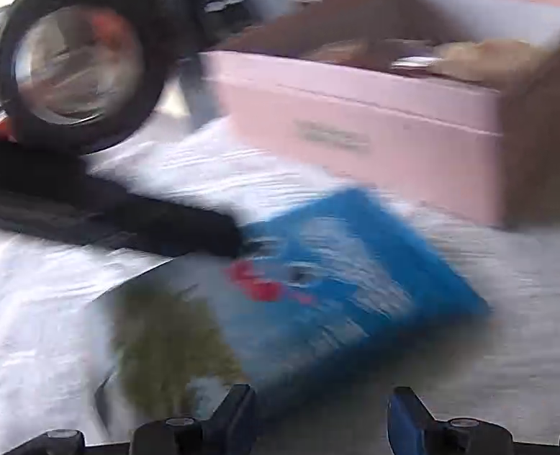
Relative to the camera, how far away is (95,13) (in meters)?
1.197

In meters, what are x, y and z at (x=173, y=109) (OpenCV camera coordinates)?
(-0.308, -0.344, 1.512)

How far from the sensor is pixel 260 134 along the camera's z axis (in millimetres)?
338

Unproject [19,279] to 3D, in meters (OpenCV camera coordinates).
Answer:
(-0.157, 0.028, 0.295)

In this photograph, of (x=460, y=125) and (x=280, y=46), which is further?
(x=280, y=46)

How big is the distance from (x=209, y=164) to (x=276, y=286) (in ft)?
0.512

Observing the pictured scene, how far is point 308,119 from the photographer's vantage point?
0.966ft

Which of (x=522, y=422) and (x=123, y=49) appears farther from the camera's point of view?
(x=123, y=49)

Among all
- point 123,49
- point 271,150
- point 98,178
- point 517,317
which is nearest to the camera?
point 98,178

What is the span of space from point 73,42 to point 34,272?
1.117m

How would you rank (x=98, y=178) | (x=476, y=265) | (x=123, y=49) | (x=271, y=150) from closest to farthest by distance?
1. (x=98, y=178)
2. (x=476, y=265)
3. (x=271, y=150)
4. (x=123, y=49)

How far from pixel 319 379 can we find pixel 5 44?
51.20 inches

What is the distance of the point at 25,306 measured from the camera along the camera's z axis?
273mm

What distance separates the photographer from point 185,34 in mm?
1262

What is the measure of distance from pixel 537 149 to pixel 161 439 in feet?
0.744

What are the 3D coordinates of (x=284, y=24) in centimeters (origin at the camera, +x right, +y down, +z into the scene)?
(0.2, -14.3, 36.0)

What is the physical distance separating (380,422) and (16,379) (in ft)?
0.569

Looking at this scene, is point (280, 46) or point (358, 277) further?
point (280, 46)

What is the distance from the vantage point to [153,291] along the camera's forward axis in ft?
0.714

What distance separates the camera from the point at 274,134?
32.7cm

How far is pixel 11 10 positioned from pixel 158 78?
0.431 meters

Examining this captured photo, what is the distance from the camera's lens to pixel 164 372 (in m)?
0.186

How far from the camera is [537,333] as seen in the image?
0.591 ft
